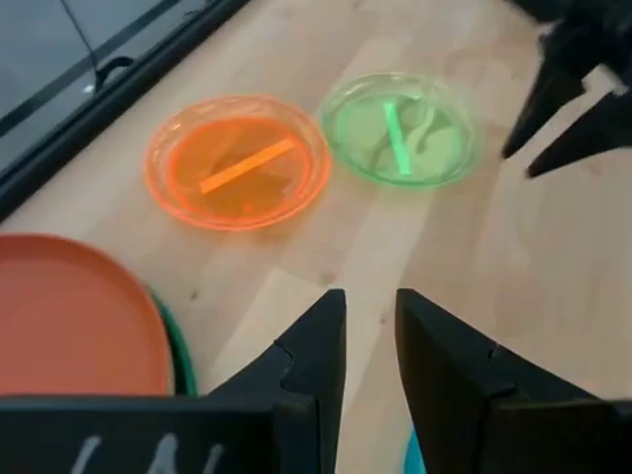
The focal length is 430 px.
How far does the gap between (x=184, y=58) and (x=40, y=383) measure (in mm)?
373

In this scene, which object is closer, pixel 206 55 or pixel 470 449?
pixel 470 449

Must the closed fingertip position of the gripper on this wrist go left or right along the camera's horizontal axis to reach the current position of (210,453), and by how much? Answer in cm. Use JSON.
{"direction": "left", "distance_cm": 2.3}

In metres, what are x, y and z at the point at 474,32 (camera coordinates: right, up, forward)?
(0.208, 0.269, 0.551)

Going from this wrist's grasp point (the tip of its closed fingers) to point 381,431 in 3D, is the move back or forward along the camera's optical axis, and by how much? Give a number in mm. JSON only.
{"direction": "forward", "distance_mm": 158}

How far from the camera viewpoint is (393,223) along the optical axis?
0.362m

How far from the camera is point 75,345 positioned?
243 millimetres

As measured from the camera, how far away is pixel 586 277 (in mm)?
341

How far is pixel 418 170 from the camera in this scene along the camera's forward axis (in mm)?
400

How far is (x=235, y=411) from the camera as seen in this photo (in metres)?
0.035

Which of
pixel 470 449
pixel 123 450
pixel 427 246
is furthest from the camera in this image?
pixel 427 246

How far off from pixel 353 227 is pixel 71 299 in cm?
20.8

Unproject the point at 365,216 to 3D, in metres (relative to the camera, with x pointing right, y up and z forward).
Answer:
(0.042, 0.017, 0.364)

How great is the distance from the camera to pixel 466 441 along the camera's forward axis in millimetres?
64

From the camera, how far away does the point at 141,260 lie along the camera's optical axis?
0.327 meters

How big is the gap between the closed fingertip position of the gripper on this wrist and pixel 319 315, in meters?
0.024

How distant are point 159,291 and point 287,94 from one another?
0.251 metres

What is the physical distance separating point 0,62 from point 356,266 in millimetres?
2216

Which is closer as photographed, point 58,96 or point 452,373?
point 452,373

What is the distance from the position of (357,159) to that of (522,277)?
0.178 meters

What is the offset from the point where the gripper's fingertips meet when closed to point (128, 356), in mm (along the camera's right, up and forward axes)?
(-118, -46, 129)

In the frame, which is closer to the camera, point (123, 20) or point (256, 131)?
point (256, 131)

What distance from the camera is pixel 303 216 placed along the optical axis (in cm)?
36.1

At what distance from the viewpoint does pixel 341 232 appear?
353 mm

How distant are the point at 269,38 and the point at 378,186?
0.843 ft

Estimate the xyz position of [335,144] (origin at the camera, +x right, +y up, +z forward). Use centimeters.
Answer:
(1.9, 9.0, 41.4)

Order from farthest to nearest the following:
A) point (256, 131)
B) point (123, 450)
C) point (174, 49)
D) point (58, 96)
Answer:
point (58, 96) > point (174, 49) > point (256, 131) > point (123, 450)
